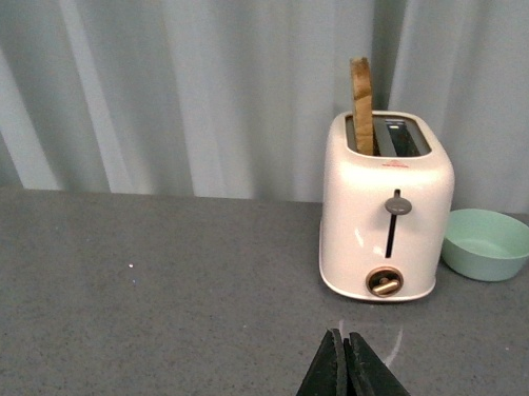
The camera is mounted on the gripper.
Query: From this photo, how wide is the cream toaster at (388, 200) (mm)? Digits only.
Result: 129
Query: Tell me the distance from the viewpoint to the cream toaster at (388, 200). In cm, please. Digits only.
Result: 38.2
